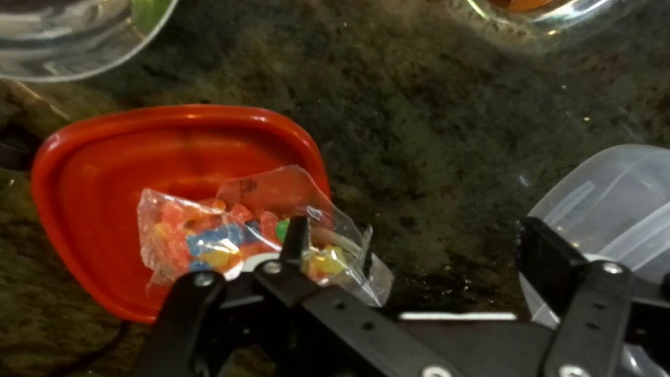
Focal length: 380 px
what depth is the gummy bears at pixel (214,238) at
Give it in meters.
0.208 metres
From where this photo was taken, how far away is pixel (445,240)? Give it in meters.
0.273 metres
How far off is the counter at pixel (445,120) from the red tray at pixel (105,167)? Give it in meters.
0.186 metres
what's the real distance pixel (271,283) to the gummy bears at pixel (214,238)
Give it in meters.
0.111 metres
How much distance separates the camera from pixel (74,301)? Give it in meters.
0.271 metres
